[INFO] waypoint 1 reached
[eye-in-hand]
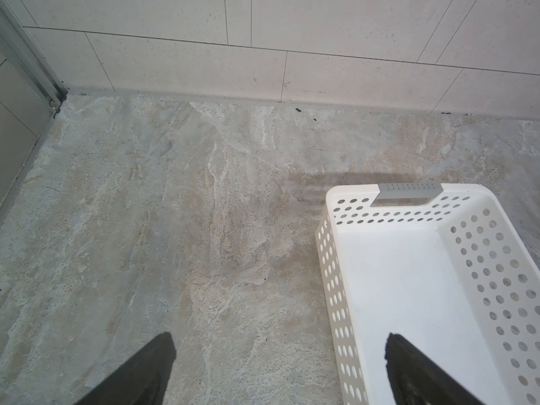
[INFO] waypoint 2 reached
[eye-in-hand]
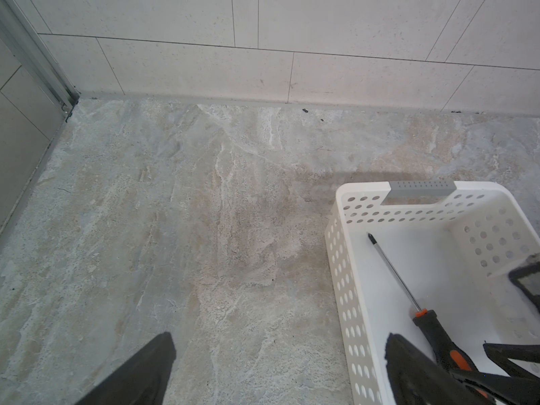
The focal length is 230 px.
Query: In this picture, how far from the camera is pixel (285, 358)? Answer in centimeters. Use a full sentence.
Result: From the viewpoint of this photo, pixel (285, 358) is 22.9 cm away.
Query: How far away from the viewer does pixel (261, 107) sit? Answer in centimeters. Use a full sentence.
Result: The z-distance from the camera to pixel (261, 107) is 40.7 cm.
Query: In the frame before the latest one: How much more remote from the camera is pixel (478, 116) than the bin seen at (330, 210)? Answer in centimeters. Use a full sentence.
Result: From the camera, pixel (478, 116) is more distant than the bin seen at (330, 210) by 20.4 cm.
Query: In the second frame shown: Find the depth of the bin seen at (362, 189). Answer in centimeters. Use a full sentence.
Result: Relative to the camera, the bin seen at (362, 189) sits at a depth of 22.5 cm.
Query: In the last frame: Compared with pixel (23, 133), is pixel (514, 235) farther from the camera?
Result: no
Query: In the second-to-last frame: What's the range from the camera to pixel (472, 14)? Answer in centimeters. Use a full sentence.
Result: The camera sees pixel (472, 14) at a depth of 32.2 cm.
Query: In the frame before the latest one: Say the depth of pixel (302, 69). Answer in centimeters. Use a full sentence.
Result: Looking through the camera, pixel (302, 69) is about 38.9 cm away.
